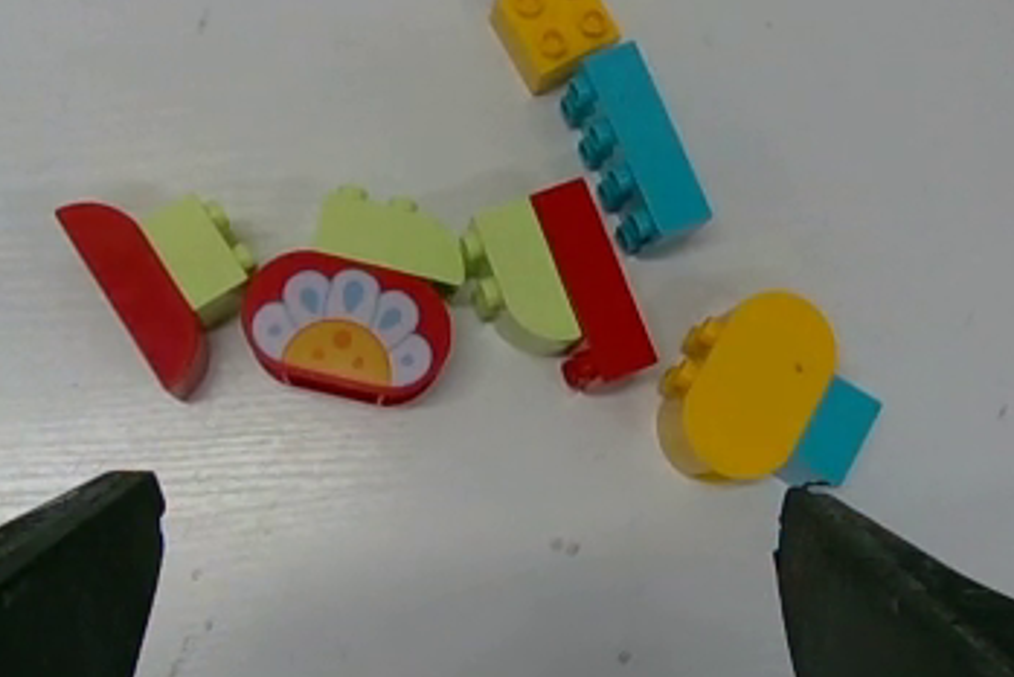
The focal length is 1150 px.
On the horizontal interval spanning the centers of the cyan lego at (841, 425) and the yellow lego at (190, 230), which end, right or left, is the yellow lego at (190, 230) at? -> left
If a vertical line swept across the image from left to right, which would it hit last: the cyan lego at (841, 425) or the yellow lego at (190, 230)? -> the cyan lego
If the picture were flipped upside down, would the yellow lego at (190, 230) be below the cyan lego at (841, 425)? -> yes
